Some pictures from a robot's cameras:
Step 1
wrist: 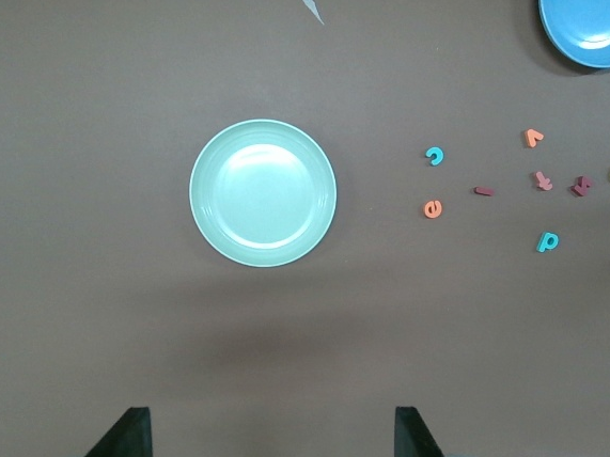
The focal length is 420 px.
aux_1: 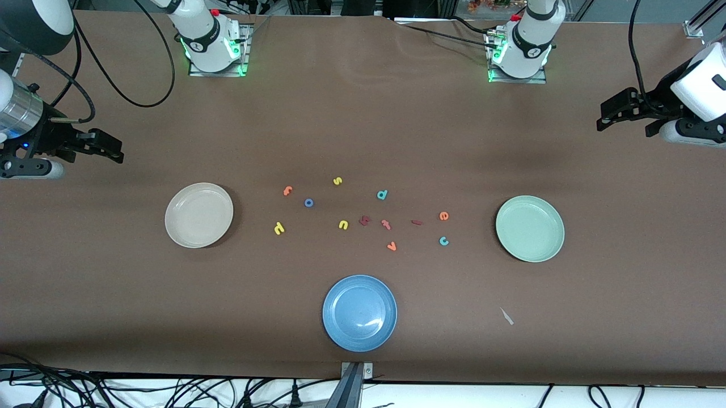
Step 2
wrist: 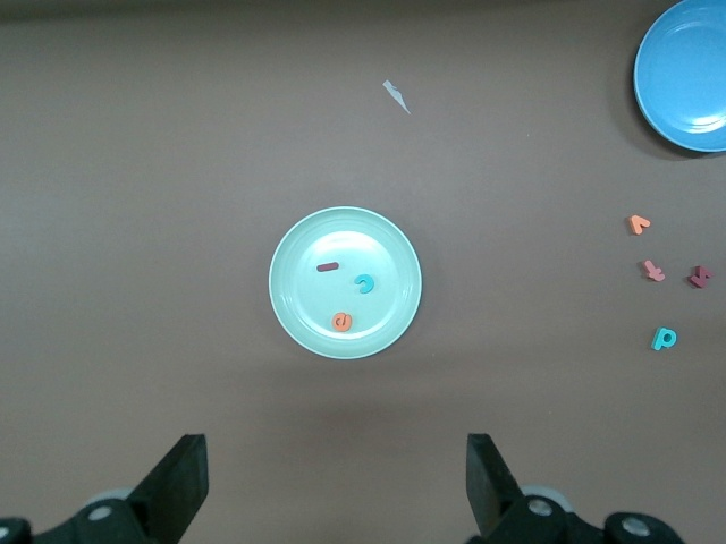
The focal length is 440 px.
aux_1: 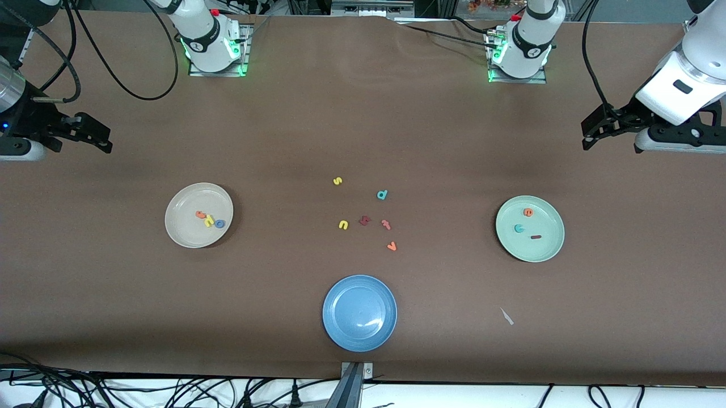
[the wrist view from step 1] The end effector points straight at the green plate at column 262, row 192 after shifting 4.4 centimetres to the left and 11.8 centimetres up.
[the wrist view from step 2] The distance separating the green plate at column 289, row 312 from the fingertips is 42.6 centimetres.
